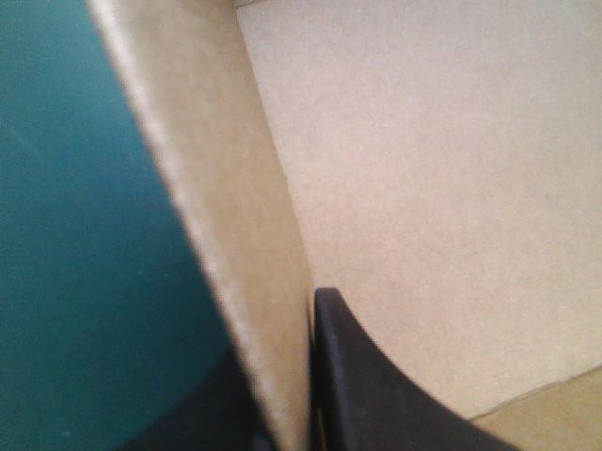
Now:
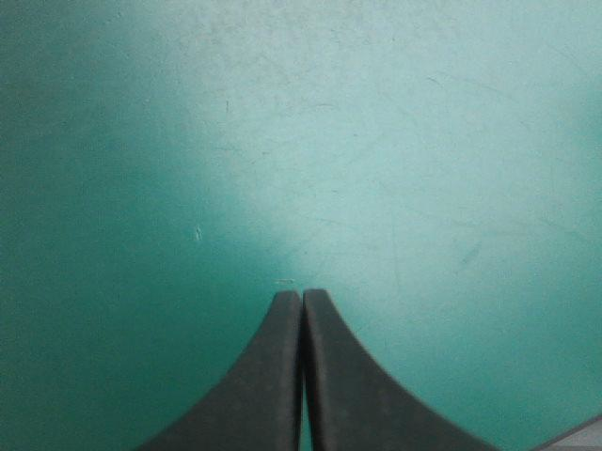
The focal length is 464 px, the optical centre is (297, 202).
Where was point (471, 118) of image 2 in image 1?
out of view
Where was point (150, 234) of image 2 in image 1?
out of view
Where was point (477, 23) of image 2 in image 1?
out of view
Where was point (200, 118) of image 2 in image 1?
out of view
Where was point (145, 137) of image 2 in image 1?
out of view
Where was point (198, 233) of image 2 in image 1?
out of view
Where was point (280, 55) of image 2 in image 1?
out of view
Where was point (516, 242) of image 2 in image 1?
out of view
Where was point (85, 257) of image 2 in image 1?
out of view
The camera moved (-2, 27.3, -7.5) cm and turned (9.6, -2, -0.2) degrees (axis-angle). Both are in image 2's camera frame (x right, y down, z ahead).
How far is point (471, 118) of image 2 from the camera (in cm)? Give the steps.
Same point in image 1: out of view, so can't triangulate
Depth by eye ≈ 25.3 cm
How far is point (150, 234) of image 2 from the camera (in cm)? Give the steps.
Same point in image 1: out of view, so can't triangulate
Depth by eye ≈ 23.4 cm
